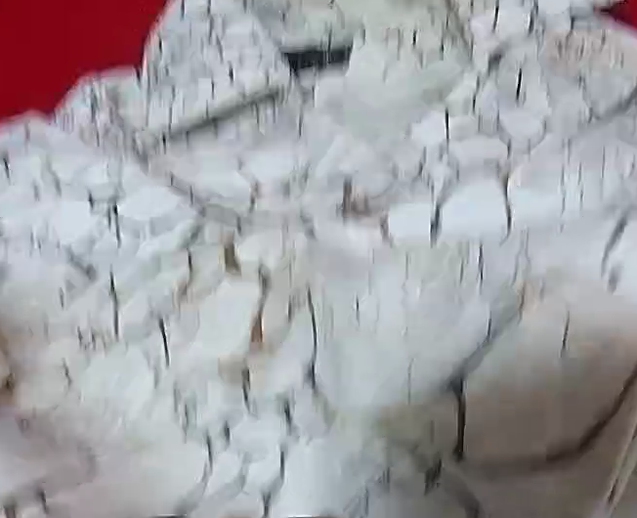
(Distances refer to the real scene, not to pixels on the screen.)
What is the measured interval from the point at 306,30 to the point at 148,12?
0.475ft

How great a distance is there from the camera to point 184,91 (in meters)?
0.368

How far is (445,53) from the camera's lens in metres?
0.309

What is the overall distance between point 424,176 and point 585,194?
0.078 m

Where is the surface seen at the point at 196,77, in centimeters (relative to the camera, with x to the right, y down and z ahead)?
(-7.4, -11.9, 36.9)

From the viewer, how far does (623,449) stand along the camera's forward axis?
0.106 m

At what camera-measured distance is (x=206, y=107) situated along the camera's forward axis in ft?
1.171

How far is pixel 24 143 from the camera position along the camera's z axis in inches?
12.85

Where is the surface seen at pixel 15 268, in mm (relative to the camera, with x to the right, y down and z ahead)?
(-144, 0, 262)

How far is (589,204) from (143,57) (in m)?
0.328

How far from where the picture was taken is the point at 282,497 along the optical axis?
0.406 ft

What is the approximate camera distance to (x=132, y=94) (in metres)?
0.384

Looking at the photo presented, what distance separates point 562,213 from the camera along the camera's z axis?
16.9cm

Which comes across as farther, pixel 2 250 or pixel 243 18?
pixel 243 18

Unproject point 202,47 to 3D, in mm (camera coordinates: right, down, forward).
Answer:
(-72, -143, 378)

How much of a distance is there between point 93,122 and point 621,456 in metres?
0.359

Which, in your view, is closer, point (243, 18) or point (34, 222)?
point (34, 222)

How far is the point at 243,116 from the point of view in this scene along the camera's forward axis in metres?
0.354

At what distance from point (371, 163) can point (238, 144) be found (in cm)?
9.9

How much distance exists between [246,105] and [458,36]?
0.134 m
